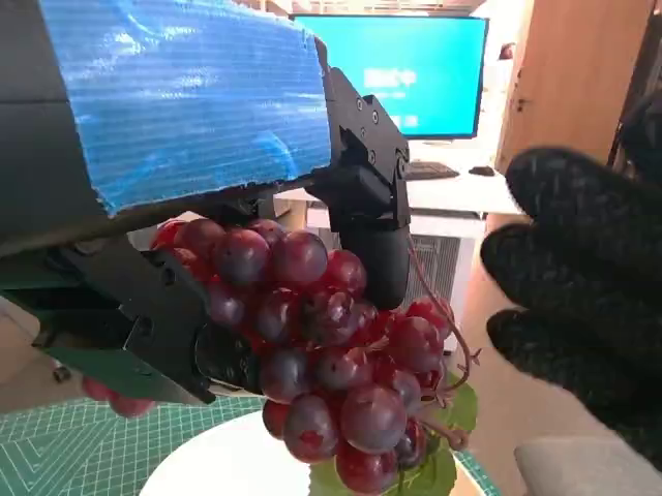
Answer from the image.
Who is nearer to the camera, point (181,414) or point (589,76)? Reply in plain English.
Depth-wise, of point (181,414) and point (589,76), the nearer is point (181,414).
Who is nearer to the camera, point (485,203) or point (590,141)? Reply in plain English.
Depth-wise, of point (485,203) and point (590,141), the nearer is point (485,203).
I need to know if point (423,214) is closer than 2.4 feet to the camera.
Nope.
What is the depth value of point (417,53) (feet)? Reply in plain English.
By my estimate, point (417,53) is 4.0 feet from the camera.
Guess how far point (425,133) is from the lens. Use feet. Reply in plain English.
Point (425,133) sits 4.3 feet from the camera.
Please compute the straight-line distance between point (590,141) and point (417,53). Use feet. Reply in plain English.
Between point (590,141) and point (417,53), the distance is 8.0 feet.
